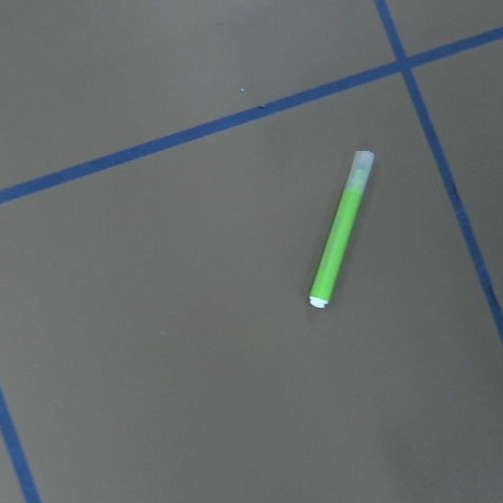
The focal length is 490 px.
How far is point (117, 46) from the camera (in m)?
0.388
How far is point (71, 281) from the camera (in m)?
0.372
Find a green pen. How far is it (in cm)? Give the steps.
Position in the image: (350, 203)
Endpoints: (316, 306), (367, 151)
Size in the image = √((367 - 316)² + (306 - 151)²) = 163 px
Real size ≈ 13.5 cm
Depth = focal length × real size / size in the image = 490 × 13.5 / 163 = 40.6 cm
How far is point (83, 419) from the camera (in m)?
0.367
